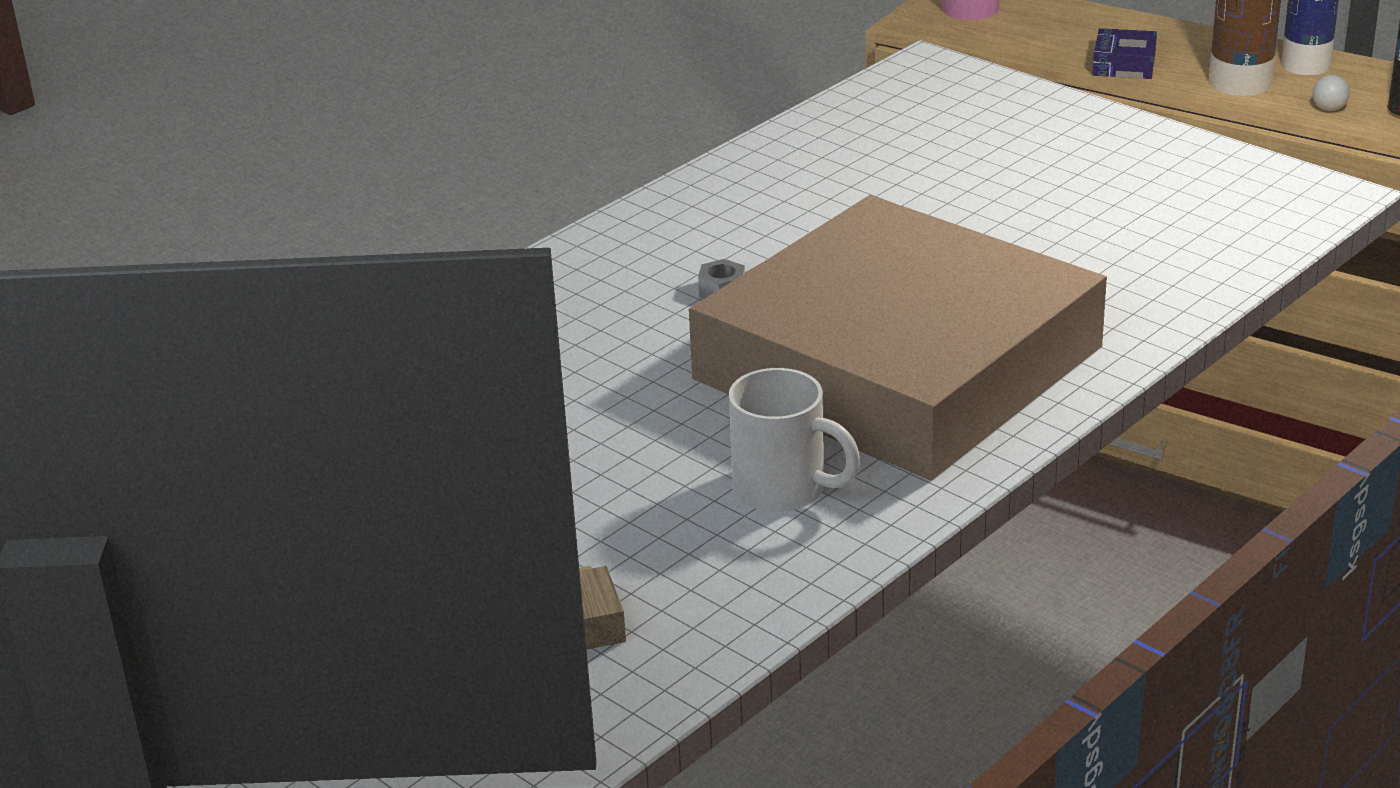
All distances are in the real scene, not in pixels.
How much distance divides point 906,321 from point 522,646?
0.609 metres

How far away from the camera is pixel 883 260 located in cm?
183.2

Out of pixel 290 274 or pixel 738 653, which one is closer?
pixel 290 274

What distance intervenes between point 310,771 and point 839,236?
2.509 feet

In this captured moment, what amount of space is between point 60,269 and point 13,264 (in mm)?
2632

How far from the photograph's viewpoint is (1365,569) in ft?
4.777

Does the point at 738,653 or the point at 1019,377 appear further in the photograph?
the point at 1019,377

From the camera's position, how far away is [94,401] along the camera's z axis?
1.144 m

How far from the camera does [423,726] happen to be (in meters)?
1.267

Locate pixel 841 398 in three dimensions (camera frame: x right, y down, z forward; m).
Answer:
(0.109, 0.003, 1.707)

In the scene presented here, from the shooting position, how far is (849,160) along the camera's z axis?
213.6cm

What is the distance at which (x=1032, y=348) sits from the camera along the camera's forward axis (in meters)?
1.737

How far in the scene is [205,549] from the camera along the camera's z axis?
3.926 ft

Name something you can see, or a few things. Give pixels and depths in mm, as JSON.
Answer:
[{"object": "mug", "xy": [782, 440], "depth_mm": 1623}, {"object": "nut", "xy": [717, 275], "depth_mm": 1941}]

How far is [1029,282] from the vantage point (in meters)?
1.792

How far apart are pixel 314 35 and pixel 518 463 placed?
10.919 ft

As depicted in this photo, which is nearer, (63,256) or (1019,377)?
(1019,377)

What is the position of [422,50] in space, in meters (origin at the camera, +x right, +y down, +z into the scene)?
(-0.536, -0.663, 4.262)
